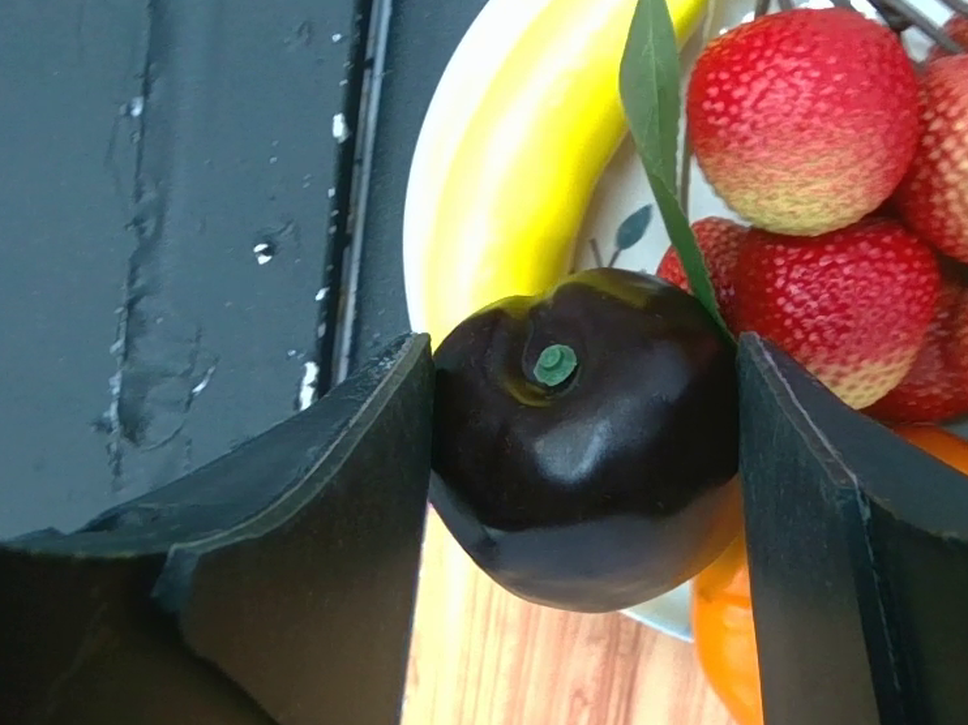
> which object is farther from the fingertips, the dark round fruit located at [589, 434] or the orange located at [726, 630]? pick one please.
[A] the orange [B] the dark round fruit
[A]
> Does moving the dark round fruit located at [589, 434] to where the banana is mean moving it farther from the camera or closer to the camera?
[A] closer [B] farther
[B]
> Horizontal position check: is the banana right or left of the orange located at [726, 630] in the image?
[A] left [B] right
[A]
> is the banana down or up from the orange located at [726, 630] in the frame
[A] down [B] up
[B]
